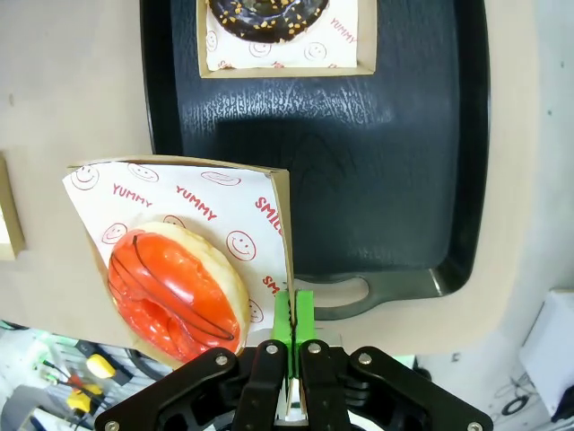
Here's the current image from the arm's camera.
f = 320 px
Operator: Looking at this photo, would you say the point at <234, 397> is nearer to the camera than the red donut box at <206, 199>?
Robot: Yes
